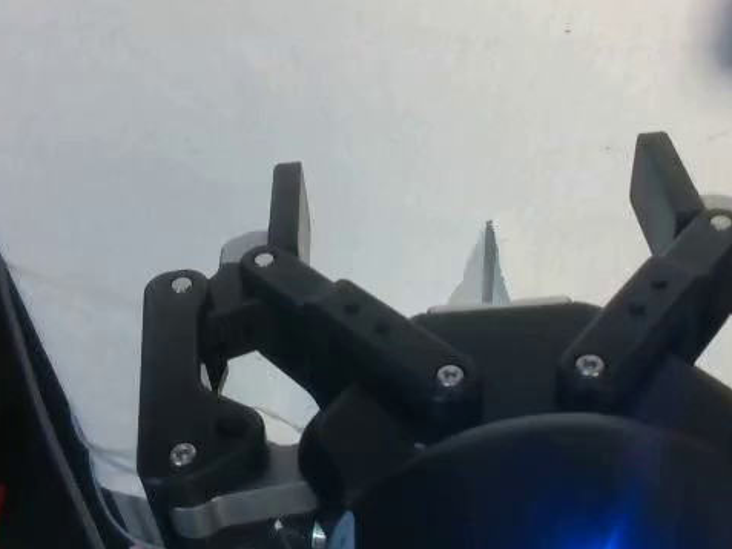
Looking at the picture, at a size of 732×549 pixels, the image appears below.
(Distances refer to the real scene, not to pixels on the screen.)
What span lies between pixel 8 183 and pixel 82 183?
0.053 metres

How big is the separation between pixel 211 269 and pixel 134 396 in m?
0.189

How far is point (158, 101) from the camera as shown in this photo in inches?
24.84

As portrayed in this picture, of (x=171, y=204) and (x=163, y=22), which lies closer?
(x=163, y=22)

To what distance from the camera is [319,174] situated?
675mm

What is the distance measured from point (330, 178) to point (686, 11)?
258 millimetres

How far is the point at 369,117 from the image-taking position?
2.097ft

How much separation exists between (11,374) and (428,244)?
145.8 cm

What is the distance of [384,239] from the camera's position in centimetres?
72.0

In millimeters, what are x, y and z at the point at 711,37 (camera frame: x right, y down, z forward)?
(217, -149, 598)

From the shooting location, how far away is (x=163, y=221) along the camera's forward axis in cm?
70.7

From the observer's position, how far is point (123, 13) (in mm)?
585

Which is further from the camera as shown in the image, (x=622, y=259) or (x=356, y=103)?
(x=622, y=259)

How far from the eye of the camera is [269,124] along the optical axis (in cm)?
64.4

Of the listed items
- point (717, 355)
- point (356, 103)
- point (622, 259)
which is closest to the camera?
point (356, 103)

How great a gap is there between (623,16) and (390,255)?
0.248m

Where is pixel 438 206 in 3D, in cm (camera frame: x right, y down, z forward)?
(5.4, -5.1, 69.5)

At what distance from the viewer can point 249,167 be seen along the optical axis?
670mm

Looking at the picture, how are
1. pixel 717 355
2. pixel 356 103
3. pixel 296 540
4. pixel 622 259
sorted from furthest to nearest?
1. pixel 296 540
2. pixel 717 355
3. pixel 622 259
4. pixel 356 103

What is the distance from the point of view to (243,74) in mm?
615

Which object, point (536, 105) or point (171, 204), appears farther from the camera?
point (171, 204)

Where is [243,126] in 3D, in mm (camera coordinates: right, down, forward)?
(-85, -102, 645)

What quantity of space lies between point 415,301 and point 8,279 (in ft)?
1.103
